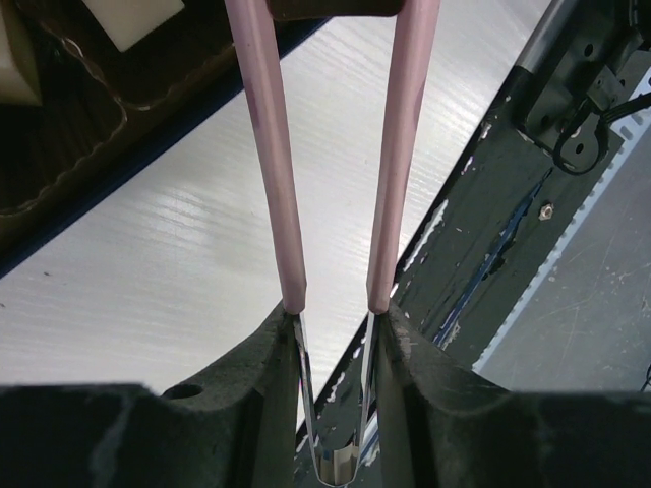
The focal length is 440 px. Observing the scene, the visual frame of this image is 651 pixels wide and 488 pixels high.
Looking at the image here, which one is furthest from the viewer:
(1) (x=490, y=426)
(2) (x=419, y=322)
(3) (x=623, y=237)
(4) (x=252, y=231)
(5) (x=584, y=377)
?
(5) (x=584, y=377)

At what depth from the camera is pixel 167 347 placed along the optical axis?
0.705 ft

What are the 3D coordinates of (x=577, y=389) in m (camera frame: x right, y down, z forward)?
(0.261, 0.151, 0.441)

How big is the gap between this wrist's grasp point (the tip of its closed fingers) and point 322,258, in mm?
80

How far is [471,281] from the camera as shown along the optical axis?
0.929 ft

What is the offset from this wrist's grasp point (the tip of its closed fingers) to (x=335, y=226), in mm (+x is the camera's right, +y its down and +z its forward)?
(1, -28, 72)

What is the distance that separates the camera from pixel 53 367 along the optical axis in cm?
19.6

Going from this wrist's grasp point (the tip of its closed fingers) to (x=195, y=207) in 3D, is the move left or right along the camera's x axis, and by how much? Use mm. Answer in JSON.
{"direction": "left", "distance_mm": 59}

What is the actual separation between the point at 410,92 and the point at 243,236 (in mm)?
134

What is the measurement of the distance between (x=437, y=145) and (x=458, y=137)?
0.042ft

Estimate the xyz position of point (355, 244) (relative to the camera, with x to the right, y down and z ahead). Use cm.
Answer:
(1.6, 0.0, 23.3)

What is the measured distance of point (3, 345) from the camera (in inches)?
7.18

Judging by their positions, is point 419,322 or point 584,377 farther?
point 584,377

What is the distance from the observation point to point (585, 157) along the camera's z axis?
0.834 ft

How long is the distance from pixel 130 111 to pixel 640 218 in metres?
0.368

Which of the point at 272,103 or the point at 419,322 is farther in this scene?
the point at 419,322

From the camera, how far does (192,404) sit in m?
0.063

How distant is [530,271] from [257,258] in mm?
199

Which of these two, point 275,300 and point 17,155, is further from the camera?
point 275,300

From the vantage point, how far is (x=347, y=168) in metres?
0.208

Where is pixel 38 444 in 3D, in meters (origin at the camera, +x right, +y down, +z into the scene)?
(-0.021, 0.014, 0.032)

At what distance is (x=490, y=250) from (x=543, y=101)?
0.095 meters

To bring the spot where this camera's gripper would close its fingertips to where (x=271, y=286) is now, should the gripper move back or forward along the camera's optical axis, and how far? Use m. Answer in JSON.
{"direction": "forward", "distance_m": 0.074}

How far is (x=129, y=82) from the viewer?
112 mm

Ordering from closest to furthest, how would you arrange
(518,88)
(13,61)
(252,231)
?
(13,61)
(252,231)
(518,88)

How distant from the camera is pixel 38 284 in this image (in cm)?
17.6

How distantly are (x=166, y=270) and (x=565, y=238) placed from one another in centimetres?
26.1
